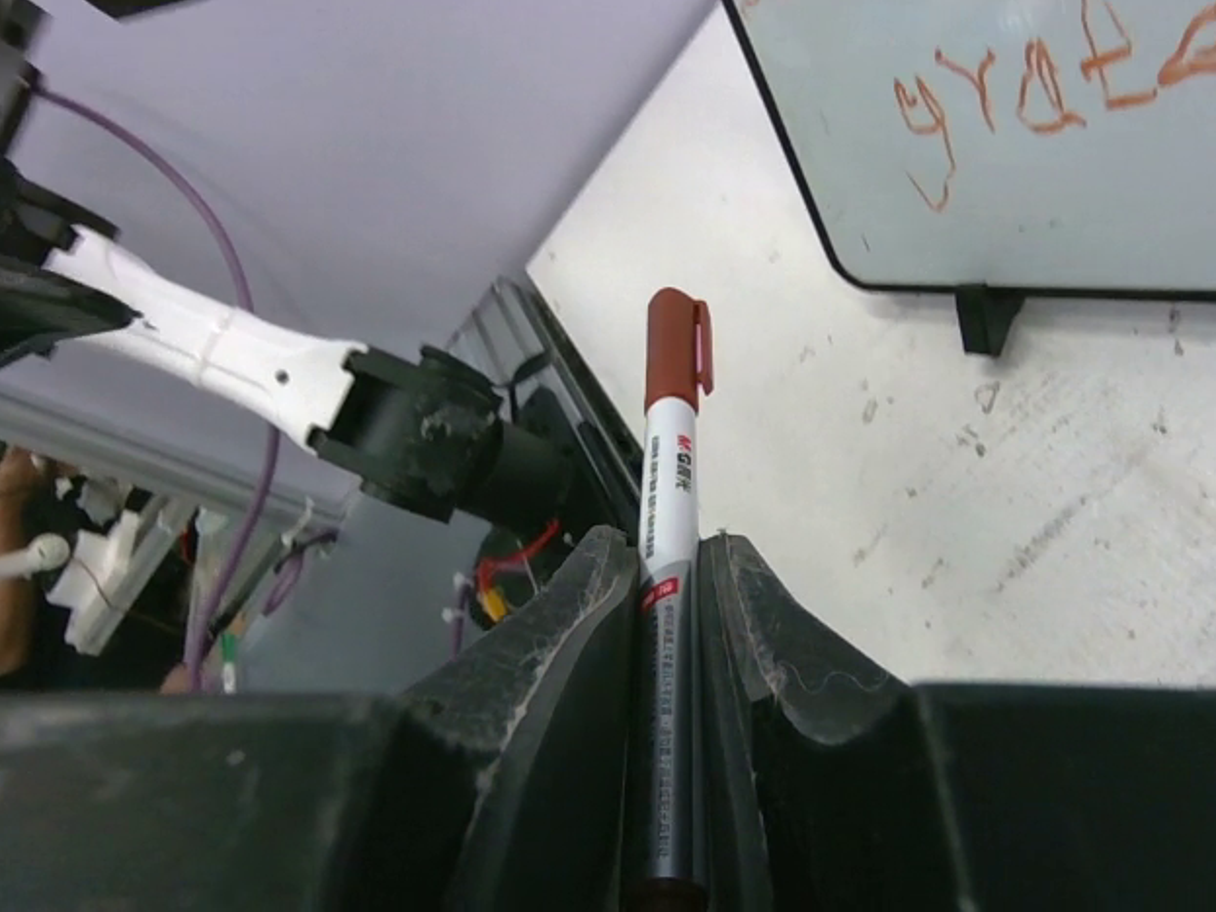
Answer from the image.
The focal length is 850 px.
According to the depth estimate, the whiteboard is two hundred eighty-five millimetres from the camera.
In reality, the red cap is fourteen millimetres wide.
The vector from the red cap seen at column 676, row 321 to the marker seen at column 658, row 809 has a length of one hundred twelve millimetres.
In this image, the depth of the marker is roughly ninety-six millimetres.
